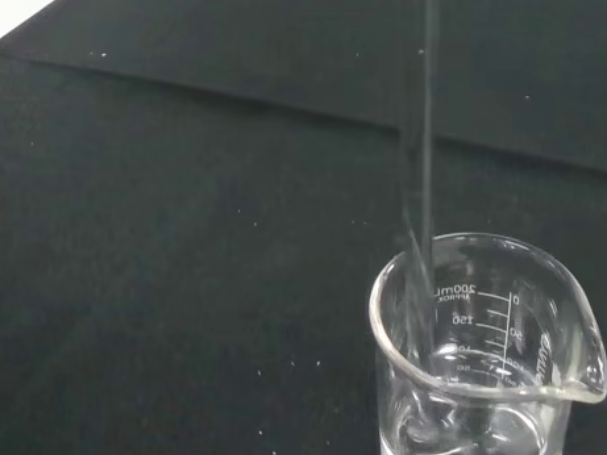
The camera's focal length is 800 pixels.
sensor-to-spot at (57, 79) distance (inches): 22.0
closer to viewer the spot at (324, 316) vs the rod at pixel (419, 117): spot at (324, 316)
distance camera to the spot at (316, 140) (inches): 18.9
depth of the spot at (300, 367) (inches): 14.1
the spot at (300, 367) distance from the rod at pixel (419, 117) (inches): 7.6
